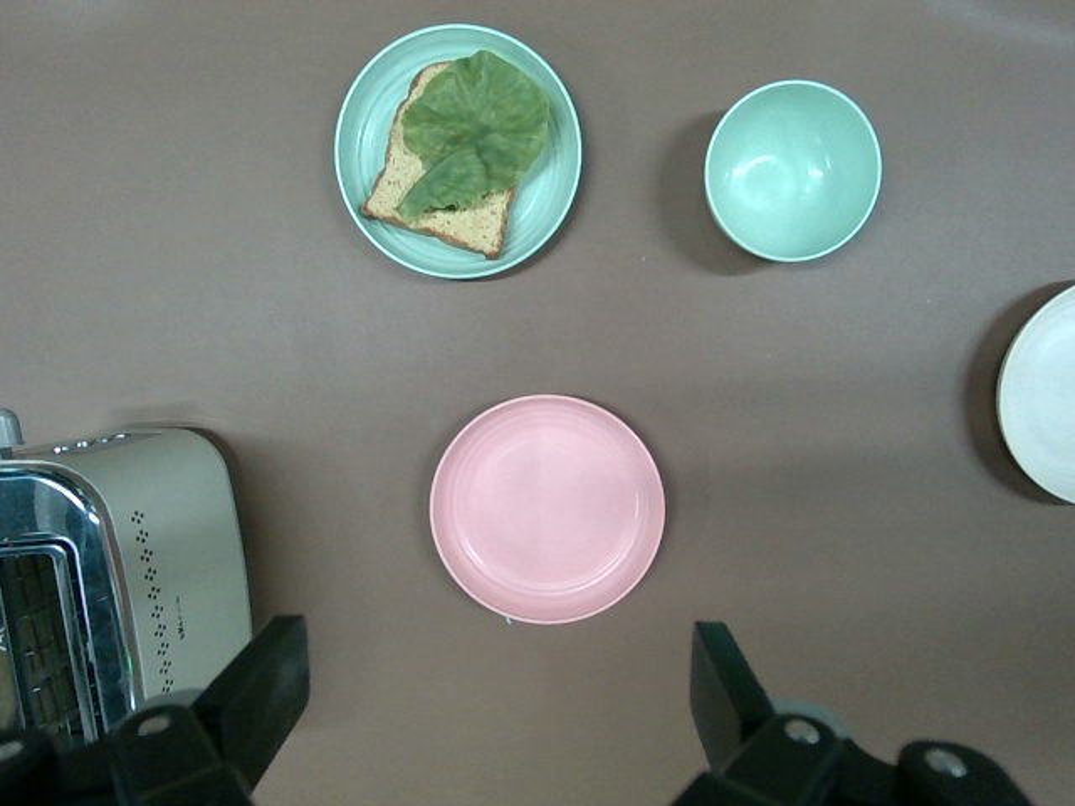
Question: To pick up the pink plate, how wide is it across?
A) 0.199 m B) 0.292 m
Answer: A

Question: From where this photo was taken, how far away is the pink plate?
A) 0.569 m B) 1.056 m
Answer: A

